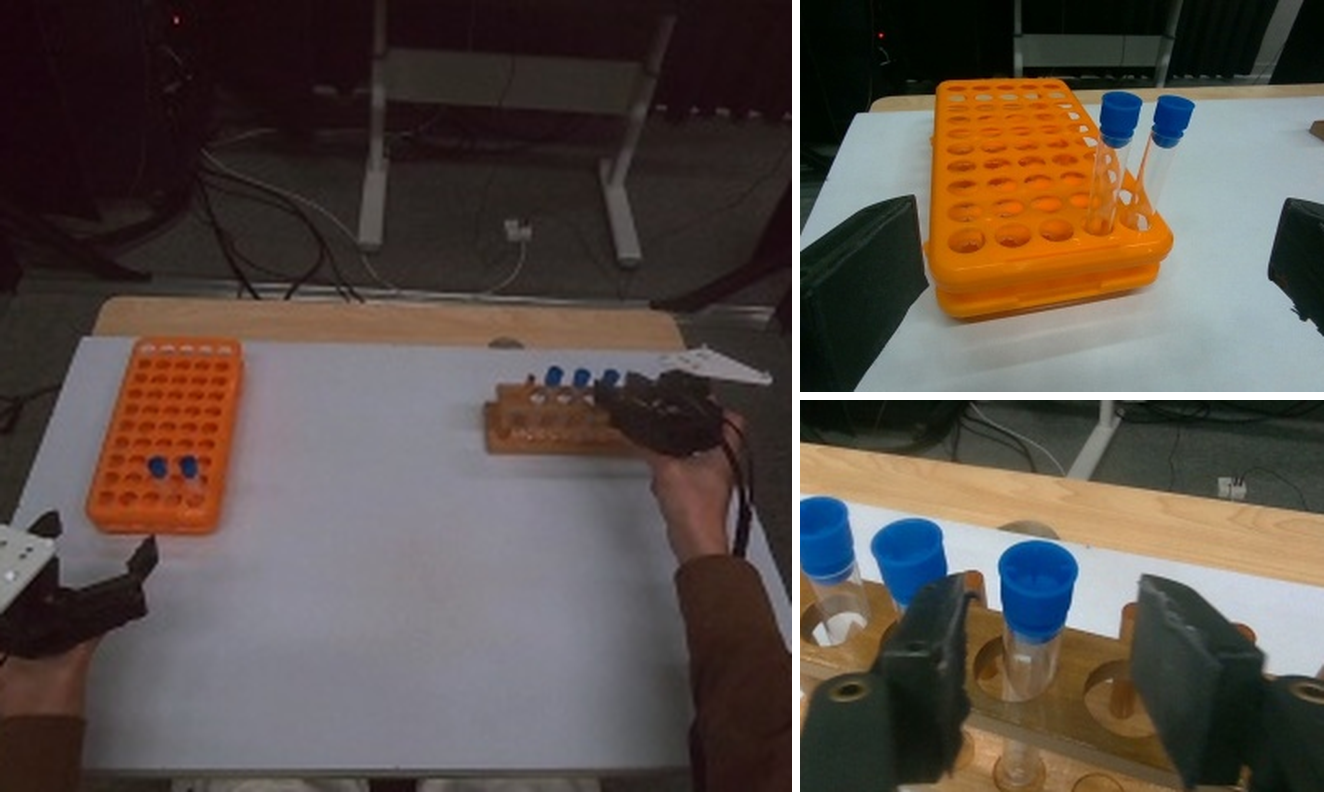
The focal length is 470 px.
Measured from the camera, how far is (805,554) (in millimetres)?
109

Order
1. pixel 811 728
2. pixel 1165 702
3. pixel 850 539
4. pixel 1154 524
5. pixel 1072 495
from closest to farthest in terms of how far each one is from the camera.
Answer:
1. pixel 811 728
2. pixel 1165 702
3. pixel 850 539
4. pixel 1154 524
5. pixel 1072 495

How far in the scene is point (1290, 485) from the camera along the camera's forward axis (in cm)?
144.6

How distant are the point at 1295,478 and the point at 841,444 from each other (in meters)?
1.38

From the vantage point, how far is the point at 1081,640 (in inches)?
5.26

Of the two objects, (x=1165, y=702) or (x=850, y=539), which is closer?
(x=1165, y=702)

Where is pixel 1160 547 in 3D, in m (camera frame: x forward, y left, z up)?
(0.322, -0.065, 0.032)

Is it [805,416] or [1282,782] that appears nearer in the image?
[1282,782]

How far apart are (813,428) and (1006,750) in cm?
155.7

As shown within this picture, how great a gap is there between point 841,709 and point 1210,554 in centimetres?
28.9

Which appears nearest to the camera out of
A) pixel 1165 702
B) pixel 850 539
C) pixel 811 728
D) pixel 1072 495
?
pixel 811 728

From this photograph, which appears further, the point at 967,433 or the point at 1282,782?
the point at 967,433

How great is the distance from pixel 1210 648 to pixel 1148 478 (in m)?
1.46

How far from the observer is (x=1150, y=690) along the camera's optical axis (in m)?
0.10

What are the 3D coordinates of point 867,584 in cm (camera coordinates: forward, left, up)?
(14.8, 6.4, 0.4)

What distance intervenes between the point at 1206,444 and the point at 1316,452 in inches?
12.84

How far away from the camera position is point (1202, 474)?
1479 millimetres

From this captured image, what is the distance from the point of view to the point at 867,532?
0.30 m

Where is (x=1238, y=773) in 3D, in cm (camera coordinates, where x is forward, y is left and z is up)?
(8.1, -2.8, -2.9)

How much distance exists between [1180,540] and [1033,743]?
236 mm

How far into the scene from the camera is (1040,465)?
152.4 cm

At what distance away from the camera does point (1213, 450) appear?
157.2 cm

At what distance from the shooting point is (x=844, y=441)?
1397 millimetres
